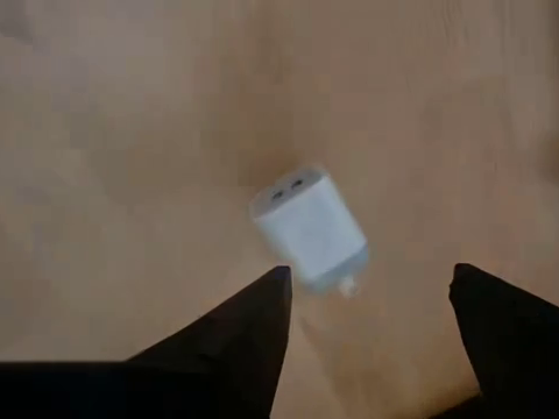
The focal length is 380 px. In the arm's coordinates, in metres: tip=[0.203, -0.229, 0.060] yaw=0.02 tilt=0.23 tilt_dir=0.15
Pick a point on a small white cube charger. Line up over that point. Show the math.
Small white cube charger: at (309, 228)
Going straight down, the gripper lands at: (344, 236)
Error right in the picture ≈ -0.013 m
Error up in the picture ≈ 0.004 m
Picture right, in the arm's axes = (cos(yaw), sin(yaw)) = (cos(0.02), sin(0.02)) = (1.000, 0.020)
Picture up, in the arm's axes = (-sin(yaw), cos(yaw)) = (-0.020, 1.000)
Move = error right × picture right + error up × picture up = -0.013 × (1.000, 0.020) + 0.004 × (-0.020, 1.000) = (-0.013, 0.004) m
Target = tip + move = (0.203, -0.229) + (-0.013, 0.004) = (0.190, -0.225) m
Length of the move = √((-0.013)² + 0.004²) = 0.014 m
Lined up to begin with (within 0.02 m)? 0.014 < 0.02, so yes
